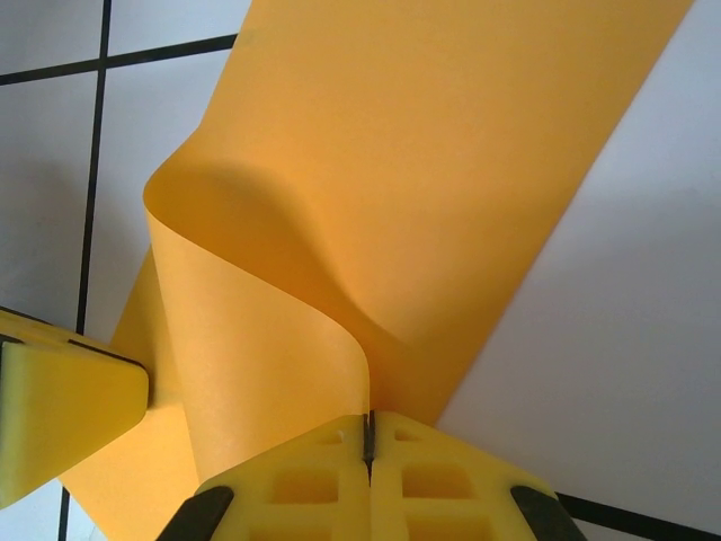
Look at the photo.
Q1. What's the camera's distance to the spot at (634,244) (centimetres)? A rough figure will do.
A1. The depth is 8 centimetres.

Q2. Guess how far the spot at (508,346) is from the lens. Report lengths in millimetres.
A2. 89 millimetres.

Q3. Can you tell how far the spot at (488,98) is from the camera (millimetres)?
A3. I'd estimate 92 millimetres.

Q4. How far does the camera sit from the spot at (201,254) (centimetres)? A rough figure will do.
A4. Somewhere near 11 centimetres.

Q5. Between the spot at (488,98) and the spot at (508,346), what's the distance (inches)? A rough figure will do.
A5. My estimate is 2 inches.

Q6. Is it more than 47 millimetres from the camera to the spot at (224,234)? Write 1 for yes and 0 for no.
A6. 1

